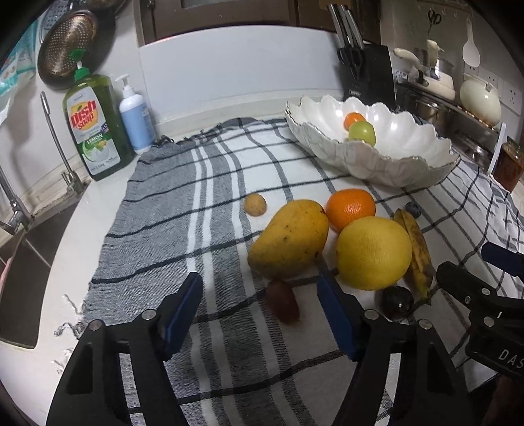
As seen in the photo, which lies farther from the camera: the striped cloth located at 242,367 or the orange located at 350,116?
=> The orange
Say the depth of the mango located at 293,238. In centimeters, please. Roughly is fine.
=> 14 cm
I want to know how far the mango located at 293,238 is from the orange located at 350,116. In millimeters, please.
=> 318 mm
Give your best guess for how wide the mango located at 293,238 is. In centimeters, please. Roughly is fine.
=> 4 cm
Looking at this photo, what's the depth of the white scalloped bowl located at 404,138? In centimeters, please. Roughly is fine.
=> 29 cm
